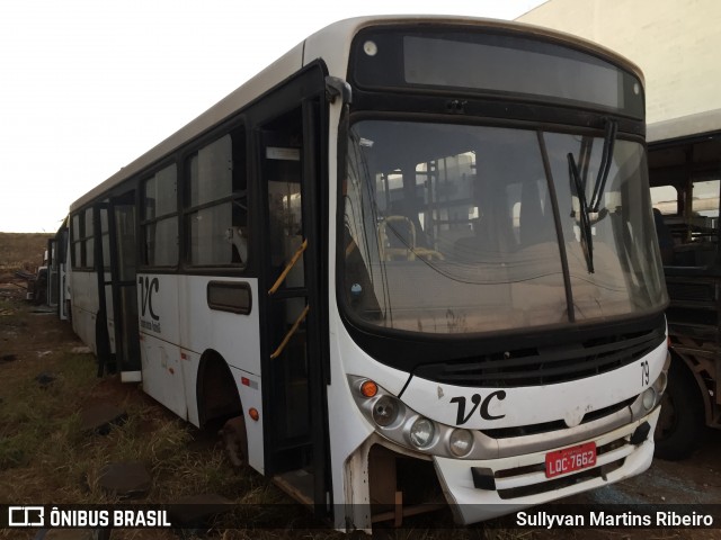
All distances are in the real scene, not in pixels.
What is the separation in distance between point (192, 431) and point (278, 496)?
1.86 meters

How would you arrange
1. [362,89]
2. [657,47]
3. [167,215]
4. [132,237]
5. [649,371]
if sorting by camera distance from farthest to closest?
[657,47] > [132,237] > [167,215] > [649,371] > [362,89]

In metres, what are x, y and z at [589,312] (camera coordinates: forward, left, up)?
(3.07, -1.24, -0.23)

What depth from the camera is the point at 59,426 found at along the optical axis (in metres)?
5.75

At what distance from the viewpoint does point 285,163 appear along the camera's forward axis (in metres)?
3.70

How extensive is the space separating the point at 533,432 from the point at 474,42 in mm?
2037

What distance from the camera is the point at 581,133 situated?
3.22 m

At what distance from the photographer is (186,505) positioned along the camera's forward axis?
12.4 ft

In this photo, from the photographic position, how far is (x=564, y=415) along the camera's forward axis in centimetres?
290

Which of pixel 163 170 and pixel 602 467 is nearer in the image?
pixel 602 467

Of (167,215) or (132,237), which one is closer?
(167,215)

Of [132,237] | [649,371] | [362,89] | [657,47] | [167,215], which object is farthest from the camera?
[657,47]

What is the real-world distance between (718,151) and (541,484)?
3.20 metres

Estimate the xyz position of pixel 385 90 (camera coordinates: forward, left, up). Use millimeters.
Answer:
(2805, -125, 885)

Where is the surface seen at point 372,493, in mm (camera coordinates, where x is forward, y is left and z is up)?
(2904, -60, -1141)

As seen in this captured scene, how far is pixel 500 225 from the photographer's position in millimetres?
2982

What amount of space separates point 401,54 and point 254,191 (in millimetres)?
1280

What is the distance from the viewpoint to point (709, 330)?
433cm

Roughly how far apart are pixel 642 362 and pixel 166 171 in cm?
418

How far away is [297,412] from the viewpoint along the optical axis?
3744 millimetres

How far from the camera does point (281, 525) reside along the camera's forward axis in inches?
145

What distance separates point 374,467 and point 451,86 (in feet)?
6.54

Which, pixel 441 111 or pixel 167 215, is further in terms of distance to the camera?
pixel 167 215
